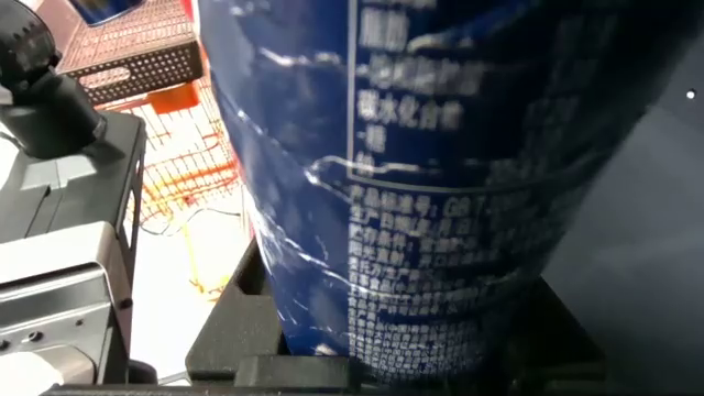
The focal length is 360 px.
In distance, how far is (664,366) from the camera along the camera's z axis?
165mm

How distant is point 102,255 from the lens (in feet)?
1.112

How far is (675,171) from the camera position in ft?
0.697

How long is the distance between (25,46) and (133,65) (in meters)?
0.234

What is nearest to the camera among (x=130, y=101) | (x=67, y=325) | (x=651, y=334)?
(x=651, y=334)

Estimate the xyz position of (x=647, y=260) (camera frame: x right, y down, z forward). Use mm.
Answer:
(157, 35, 192)

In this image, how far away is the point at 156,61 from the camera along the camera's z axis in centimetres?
58.7

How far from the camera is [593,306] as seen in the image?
187 mm

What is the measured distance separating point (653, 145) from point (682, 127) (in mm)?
19

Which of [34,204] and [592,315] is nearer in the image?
[592,315]

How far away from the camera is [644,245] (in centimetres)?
19.5

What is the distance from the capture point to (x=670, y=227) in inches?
7.66

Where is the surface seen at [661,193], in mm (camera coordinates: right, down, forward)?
(178, -1, 207)

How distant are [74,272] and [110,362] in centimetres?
9.3

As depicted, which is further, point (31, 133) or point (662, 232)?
point (31, 133)

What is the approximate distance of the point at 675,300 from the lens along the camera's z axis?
7.13 inches

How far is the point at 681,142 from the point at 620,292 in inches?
3.85

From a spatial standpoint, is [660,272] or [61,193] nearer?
[660,272]

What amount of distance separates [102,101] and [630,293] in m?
0.732

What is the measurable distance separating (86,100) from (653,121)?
0.545 m

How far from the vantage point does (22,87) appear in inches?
14.68

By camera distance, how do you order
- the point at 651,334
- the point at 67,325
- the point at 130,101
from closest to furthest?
the point at 651,334 < the point at 67,325 < the point at 130,101

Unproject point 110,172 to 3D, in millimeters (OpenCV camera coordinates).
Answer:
(-278, -26, 418)
